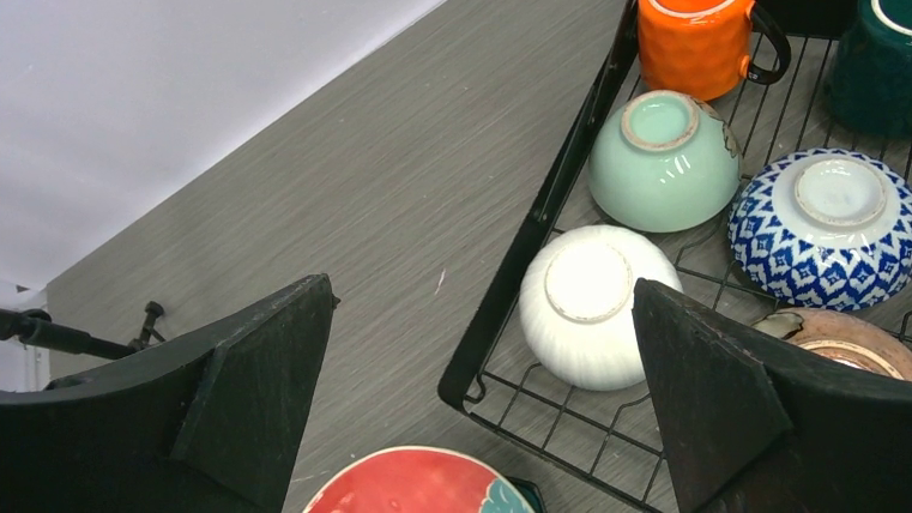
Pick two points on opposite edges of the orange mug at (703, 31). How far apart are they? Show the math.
True span: about 10.2 cm
Opposite edges: (638, 31), (781, 31)
Span in the image = 781 - 638 = 143 px
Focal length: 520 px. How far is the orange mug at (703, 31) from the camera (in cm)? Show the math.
Distance = focal length * true span / span in the image = 520 * 10.2 / 143 = 37.1 cm
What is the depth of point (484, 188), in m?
0.495
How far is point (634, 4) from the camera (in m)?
0.434
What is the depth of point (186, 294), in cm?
55.2
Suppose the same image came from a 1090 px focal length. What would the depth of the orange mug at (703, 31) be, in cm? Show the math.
Distance = focal length * true span / span in the image = 1090 * 10.2 / 143 = 77.7 cm
